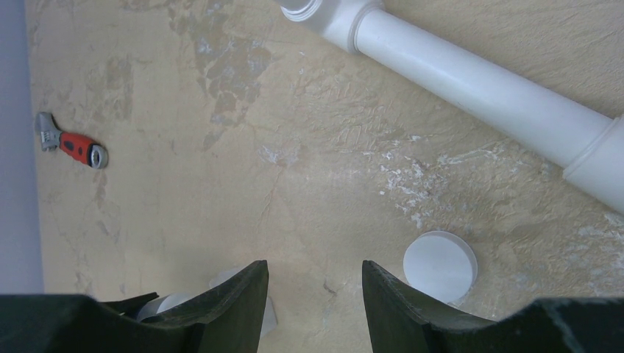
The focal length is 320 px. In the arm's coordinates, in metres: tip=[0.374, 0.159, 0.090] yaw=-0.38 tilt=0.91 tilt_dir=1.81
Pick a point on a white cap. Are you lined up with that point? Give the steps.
White cap: at (438, 259)
Where the gripper would land if lowered straight down: (384, 231)
Error right in the image ≈ 0.037 m
Error up in the image ≈ -0.010 m
Image right, in the arm's axes = (cos(yaw), sin(yaw)) = (cos(-0.38), sin(-0.38)) = (0.929, -0.371)
Image up, in the arm's axes = (-sin(yaw), cos(yaw)) = (0.371, 0.929)
Move = error right × image right + error up × image up = 0.037 × (0.929, -0.371) + (-0.010) × (0.371, 0.929) = (0.031, -0.023) m
Target = tip + move = (0.374, 0.159) + (0.031, -0.023) = (0.405, 0.136) m
Length of the move = √(0.031² + (-0.023)²) = 0.039 m
Lined up (within 0.02 m)? 0.039 ≥ 0.02, so no
